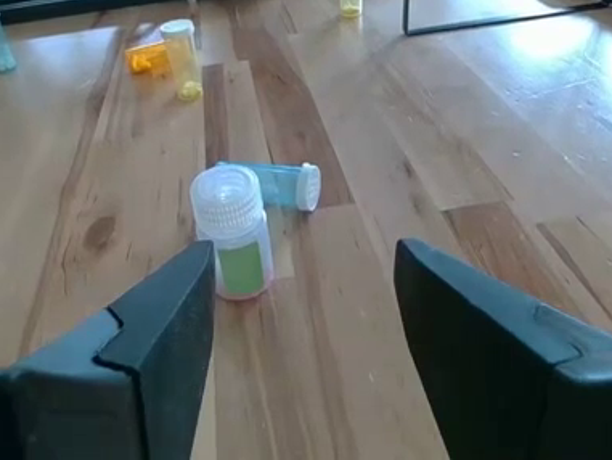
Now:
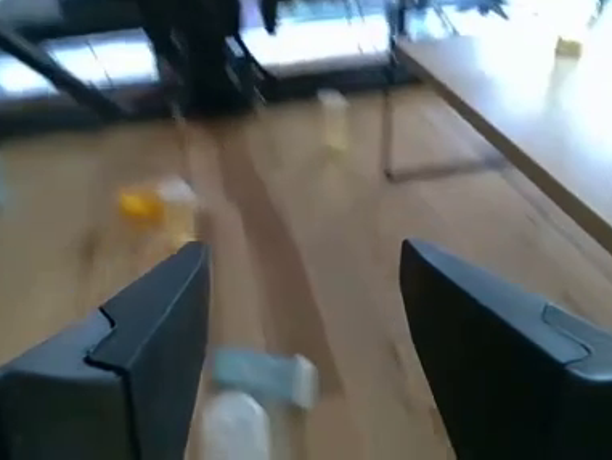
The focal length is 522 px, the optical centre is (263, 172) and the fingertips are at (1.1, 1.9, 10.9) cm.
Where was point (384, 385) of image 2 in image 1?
[397, 194]
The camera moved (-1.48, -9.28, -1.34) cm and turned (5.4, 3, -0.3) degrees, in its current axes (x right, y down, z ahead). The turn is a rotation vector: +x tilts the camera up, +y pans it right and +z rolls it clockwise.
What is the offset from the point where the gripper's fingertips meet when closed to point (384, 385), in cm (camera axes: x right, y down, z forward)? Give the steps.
In image 1: (397, 194)
Lens distortion: small
Corrected for the turn = (397, 194) rotated by (-5.4, -3, 0.3) degrees = (369, 244)
Disparity in y = 244 - 385 = -141 px
Pixels from centre = 244 - 172 = 72 px
Depth = (focal length * move down - pixels from centre * move ahead) / disparity = (522 * (-9.28) - 72 * (-1.34)) / (-141) = (-4844.16 - (-96.48)) / (-141) = -4747.68 / (-141) = 33.7 cm
Right of the camera = (x - centre x) * depth / focal length = (384 - 263) * 33.7 / 522 = 7.8 cm
Down from the camera = (y - centre y) * depth / focal length = (385 - 172) * 33.7 / 522 = 13.8 cm
Offset = (right, down, depth) - fingertips = (7.8, 13.8, 33.7) - (1.1, 1.9, 10.9) = (6.7, 11.9, 22.8) cm
If I closed now, would that point be between the fingertips? no
